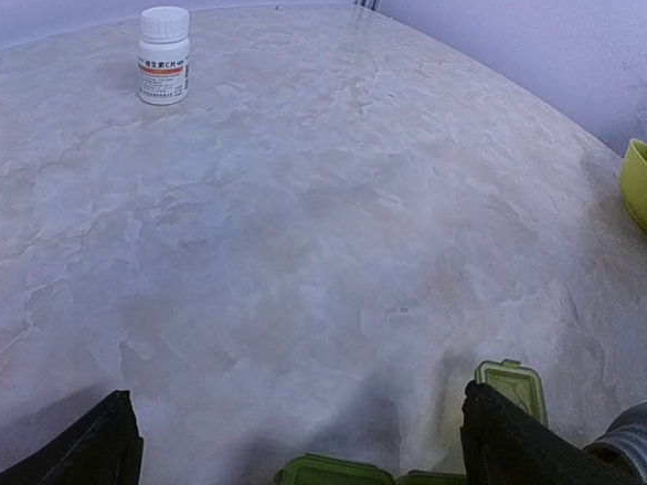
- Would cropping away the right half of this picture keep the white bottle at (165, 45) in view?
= yes
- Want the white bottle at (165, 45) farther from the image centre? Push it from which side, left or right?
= right
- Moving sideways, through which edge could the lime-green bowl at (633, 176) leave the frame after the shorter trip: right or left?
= right
